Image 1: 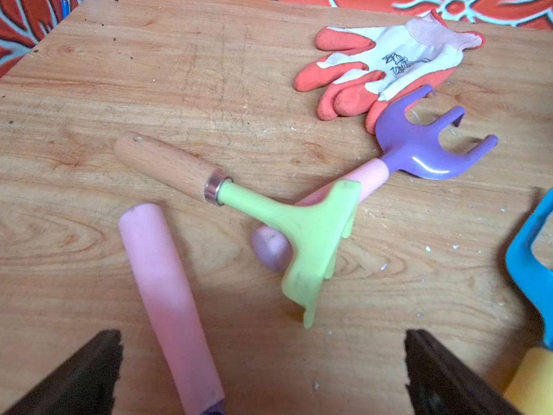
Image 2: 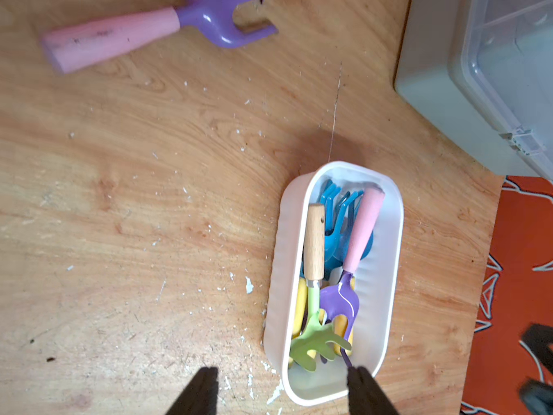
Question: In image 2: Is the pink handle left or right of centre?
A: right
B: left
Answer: B

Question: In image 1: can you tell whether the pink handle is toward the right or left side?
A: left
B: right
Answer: A

